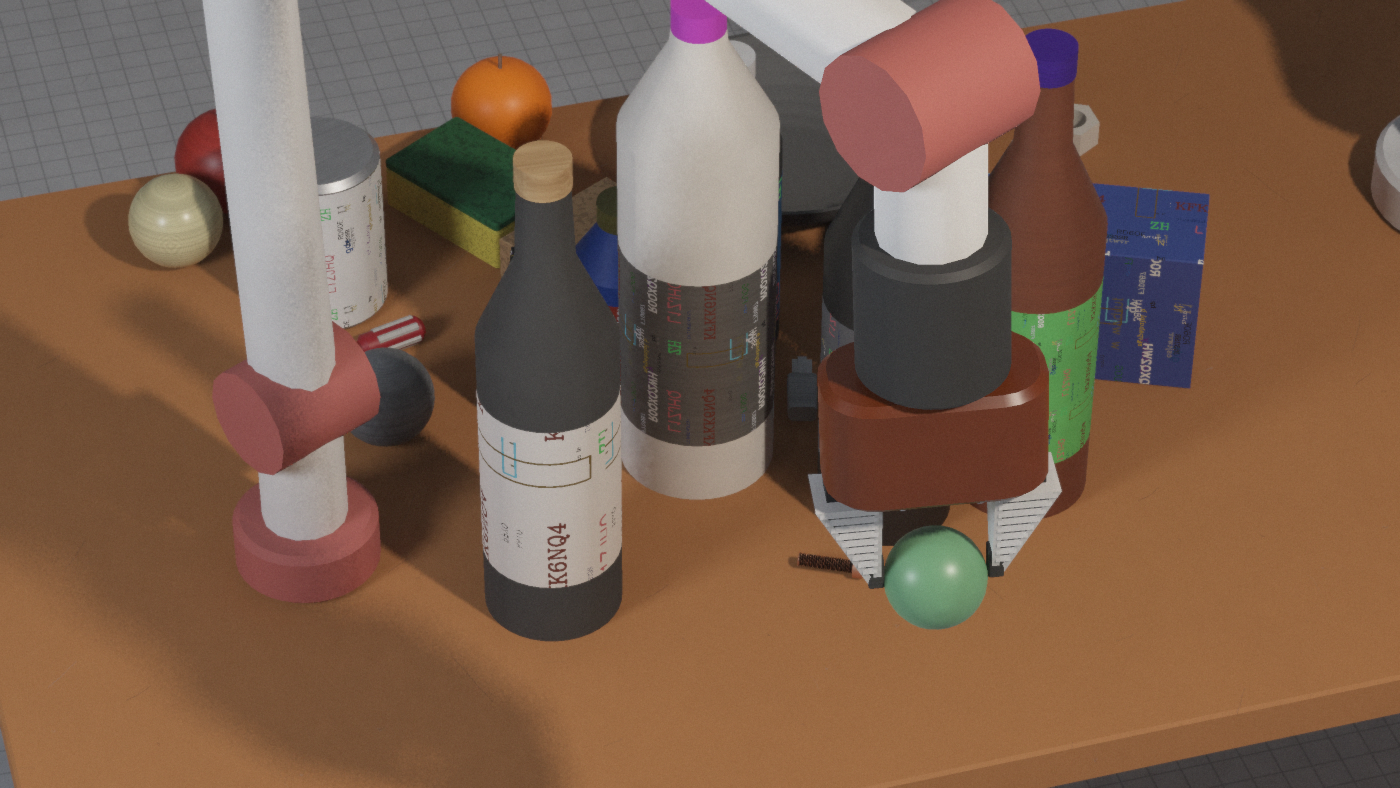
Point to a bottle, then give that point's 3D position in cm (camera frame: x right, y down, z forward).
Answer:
[697, 264], at (-0.1, -7.0, 224.3)

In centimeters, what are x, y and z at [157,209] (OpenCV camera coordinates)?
(-32.3, -11.0, 247.4)

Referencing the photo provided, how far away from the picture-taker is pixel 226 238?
8.313ft

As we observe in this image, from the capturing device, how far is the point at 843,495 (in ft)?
5.877

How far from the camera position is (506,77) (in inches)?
101.00

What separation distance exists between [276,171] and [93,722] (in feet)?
1.058

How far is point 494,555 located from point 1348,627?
18.48 inches

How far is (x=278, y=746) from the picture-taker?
220.1 cm

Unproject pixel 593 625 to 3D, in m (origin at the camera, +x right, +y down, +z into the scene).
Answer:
(-0.058, 0.126, 2.266)

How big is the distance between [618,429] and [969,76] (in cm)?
57.0

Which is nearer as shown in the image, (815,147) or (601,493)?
(601,493)

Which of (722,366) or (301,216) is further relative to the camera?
(722,366)

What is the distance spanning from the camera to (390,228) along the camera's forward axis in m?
2.542

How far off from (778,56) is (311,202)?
1.838 ft

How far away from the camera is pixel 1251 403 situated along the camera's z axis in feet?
7.937

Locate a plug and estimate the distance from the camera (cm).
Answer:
(802, 391), 240.8 cm

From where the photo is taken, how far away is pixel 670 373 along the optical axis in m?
2.296

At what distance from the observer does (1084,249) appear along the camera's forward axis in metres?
2.226

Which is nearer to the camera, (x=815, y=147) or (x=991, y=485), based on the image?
(x=991, y=485)
